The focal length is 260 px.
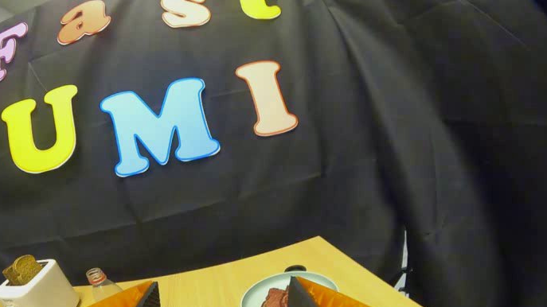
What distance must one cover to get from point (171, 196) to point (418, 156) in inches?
30.93

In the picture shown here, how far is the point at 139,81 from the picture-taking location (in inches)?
29.09

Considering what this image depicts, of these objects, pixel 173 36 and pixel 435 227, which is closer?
pixel 435 227

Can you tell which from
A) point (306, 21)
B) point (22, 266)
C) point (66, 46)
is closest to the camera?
point (22, 266)

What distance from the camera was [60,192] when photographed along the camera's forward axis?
612 millimetres

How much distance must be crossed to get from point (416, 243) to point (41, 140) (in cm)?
128.1

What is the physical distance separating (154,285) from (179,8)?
1040 mm

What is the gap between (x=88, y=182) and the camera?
0.66 metres

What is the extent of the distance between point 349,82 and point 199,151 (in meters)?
0.60

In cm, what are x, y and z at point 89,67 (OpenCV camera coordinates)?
(-60.8, -36.4, 67.4)

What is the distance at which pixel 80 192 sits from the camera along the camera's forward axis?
642 millimetres

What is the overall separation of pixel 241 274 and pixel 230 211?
0.26m

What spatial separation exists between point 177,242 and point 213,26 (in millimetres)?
884

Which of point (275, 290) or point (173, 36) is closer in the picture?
point (275, 290)

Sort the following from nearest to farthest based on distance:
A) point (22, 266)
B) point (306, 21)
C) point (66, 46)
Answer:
1. point (22, 266)
2. point (66, 46)
3. point (306, 21)

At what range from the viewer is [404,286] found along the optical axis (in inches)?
28.15

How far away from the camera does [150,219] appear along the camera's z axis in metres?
0.72

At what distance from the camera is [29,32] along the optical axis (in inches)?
21.81

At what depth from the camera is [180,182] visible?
2.501 ft

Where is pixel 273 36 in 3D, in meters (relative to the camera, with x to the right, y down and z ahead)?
(0.021, -0.510, 0.902)

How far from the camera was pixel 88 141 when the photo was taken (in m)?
0.67

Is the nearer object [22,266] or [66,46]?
[22,266]

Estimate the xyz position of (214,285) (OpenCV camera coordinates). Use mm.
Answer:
(-133, 372, 546)
